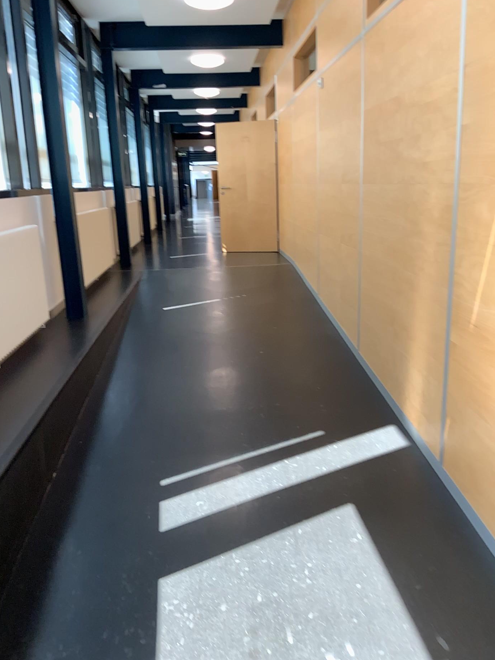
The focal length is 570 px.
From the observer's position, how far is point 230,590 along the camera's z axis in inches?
90.0

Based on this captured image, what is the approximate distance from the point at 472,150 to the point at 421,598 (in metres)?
1.81

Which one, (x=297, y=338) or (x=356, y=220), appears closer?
(x=356, y=220)

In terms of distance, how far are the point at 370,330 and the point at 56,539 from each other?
98.7 inches

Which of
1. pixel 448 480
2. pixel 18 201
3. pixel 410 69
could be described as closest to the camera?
pixel 448 480

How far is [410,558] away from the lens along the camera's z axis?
242cm

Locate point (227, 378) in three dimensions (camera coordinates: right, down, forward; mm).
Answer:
(-144, 358, 4225)

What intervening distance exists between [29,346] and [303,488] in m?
2.20

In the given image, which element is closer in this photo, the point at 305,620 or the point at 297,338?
the point at 305,620

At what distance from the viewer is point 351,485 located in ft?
9.64

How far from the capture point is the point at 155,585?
91.4 inches

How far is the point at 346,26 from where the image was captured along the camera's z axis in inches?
170

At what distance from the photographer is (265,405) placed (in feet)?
12.5

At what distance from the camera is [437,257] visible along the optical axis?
2809mm

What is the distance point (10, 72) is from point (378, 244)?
308 cm

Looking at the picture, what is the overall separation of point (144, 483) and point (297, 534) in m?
0.87

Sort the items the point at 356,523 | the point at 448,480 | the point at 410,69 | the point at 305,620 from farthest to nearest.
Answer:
1. the point at 410,69
2. the point at 448,480
3. the point at 356,523
4. the point at 305,620

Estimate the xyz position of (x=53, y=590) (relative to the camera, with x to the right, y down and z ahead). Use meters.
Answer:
(-0.78, 1.04, 2.30)

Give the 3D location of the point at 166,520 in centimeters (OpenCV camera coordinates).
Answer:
(-38, 90, 271)

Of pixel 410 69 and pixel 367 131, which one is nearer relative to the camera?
pixel 410 69

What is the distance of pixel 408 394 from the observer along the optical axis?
3.34 metres

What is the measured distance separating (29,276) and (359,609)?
3.06m

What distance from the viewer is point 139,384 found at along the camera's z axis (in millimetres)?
4169
